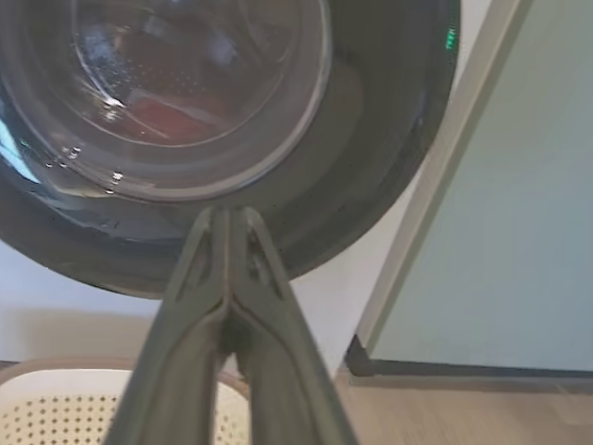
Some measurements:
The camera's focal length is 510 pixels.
### Tell me how far into the scene the door at pixel (406, 8) sits, measured from the camera. Report lengths in meters. Digits only.
0.446

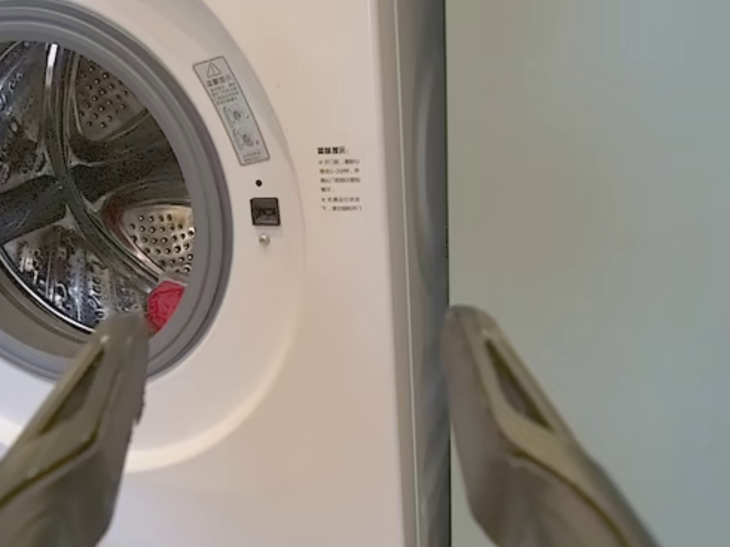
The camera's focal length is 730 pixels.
### Tell me how far into the scene pixel (226, 238) sits, measured from the camera. Report lengths in meters. Digits only.
0.581

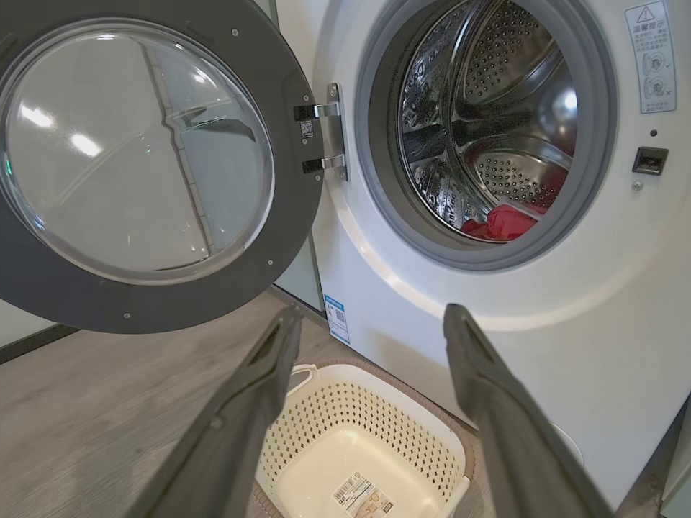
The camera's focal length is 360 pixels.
### Tell me how far into the scene the washing machine door at pixel (124, 150) sits, measured from the camera. Report lengths in meters. Digits only.
0.426

